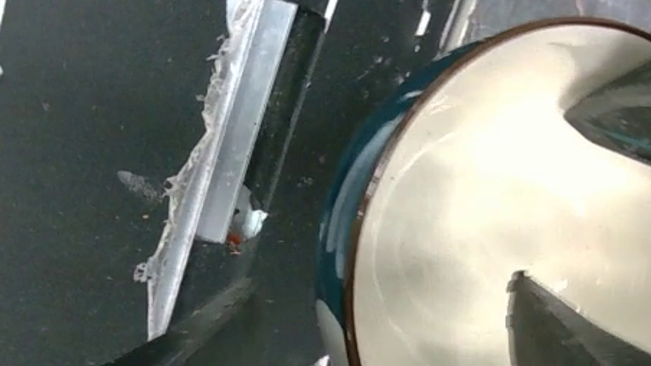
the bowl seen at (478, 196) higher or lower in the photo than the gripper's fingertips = higher
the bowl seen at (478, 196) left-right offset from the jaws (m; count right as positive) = +0.026
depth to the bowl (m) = 0.177
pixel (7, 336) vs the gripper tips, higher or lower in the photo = lower
